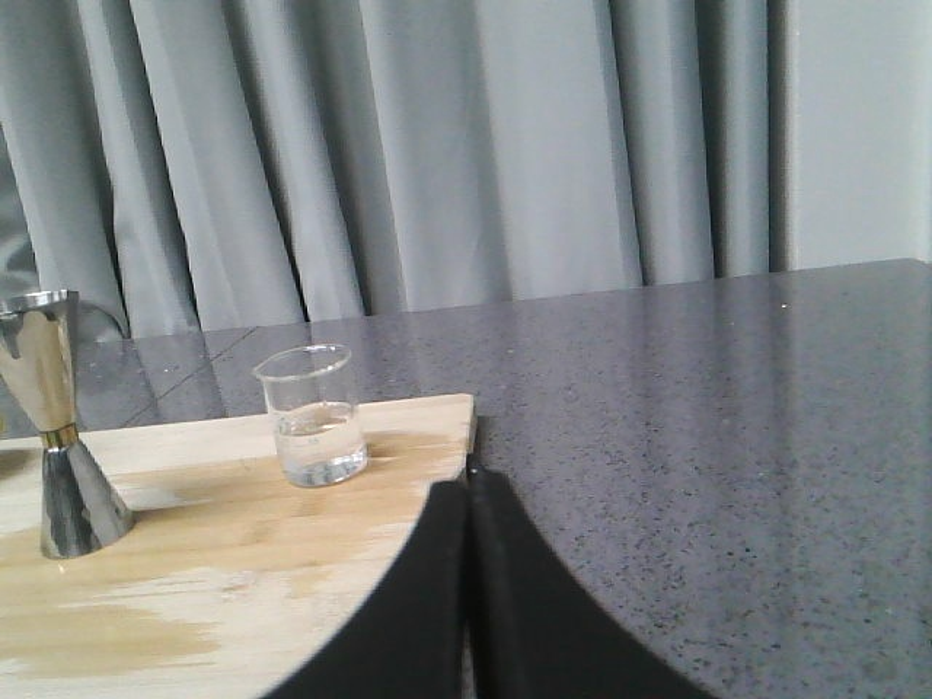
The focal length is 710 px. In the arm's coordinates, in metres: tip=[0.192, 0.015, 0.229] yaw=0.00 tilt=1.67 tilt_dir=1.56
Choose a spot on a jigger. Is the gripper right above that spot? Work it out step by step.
Jigger: at (85, 516)
Going straight down, the gripper lands: below the picture
Gap right in the picture ≈ -0.189 m
Gap up in the picture ≈ 0.190 m
Picture right, in the arm's axes = (cos(yaw), sin(yaw)) = (cos(0.00), sin(0.00)) = (1.000, 0.000)
Picture up, in the arm's axes = (-sin(yaw), cos(yaw)) = (0.000, 1.000)
Move = gap right × picture right + gap up × picture up = -0.189 × (1.000, 0.000) + 0.190 × (0.000, 1.000) = (-0.189, 0.190) m
Goal = tip + move = (0.192, 0.015) + (-0.189, 0.190) = (0.003, 0.205) m
Length of the move = √((-0.189)² + 0.190²) = 0.268 m
Lined up (within 0.02 m)? 0.268 ≥ 0.02, so no
